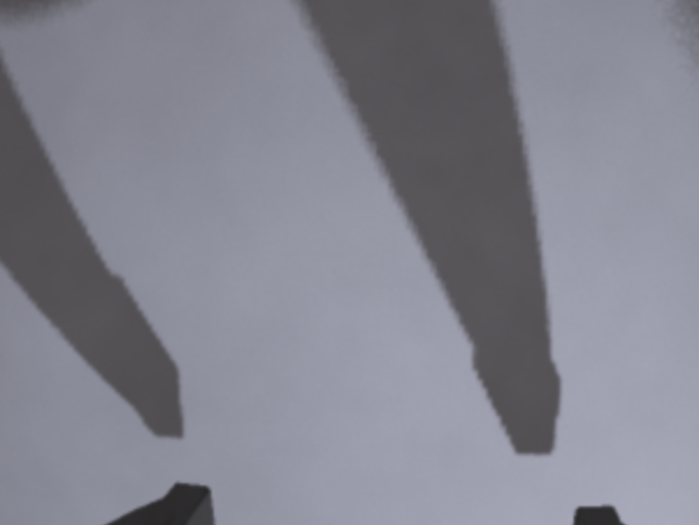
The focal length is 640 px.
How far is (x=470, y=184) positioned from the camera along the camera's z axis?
0.420 ft

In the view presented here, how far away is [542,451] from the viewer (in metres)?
0.136

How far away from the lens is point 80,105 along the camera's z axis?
0.137 metres

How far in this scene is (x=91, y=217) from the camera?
0.142 metres

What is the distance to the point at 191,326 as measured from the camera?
143 mm
